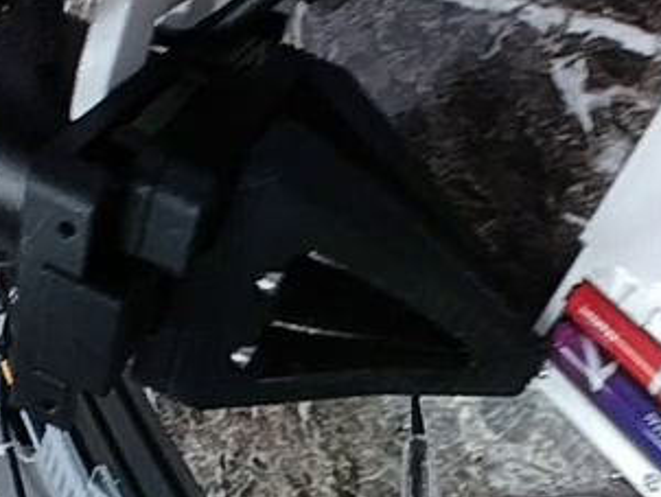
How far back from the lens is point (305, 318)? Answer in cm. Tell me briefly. The range from the camera to point (305, 318) is 16.6 centimetres.
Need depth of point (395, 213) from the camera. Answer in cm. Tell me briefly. Point (395, 213) lies at roughly 14.3 centimetres from the camera.
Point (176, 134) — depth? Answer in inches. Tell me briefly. Point (176, 134) appears at a camera distance of 4.9 inches.
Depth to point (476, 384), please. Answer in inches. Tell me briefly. Point (476, 384) has a depth from the camera of 6.4 inches.
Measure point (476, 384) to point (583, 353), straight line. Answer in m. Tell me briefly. The 3D distance between point (476, 384) and point (583, 353) comes to 0.025 metres.
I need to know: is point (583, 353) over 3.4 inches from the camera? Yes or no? yes
